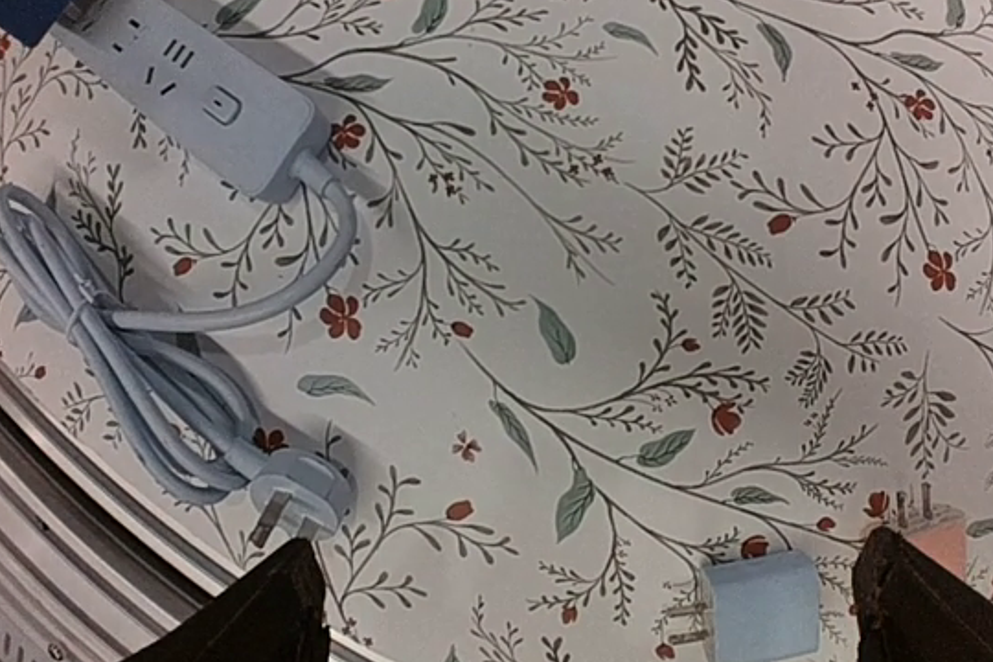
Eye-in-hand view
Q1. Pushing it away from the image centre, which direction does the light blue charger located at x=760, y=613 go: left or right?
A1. right

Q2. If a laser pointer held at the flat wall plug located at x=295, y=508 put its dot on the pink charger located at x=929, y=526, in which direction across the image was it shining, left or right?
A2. right

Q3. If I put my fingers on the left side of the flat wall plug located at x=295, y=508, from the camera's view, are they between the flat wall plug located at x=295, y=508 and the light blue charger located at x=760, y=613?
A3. no

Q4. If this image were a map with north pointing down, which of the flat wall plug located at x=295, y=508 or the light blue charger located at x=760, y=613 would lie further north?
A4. the light blue charger

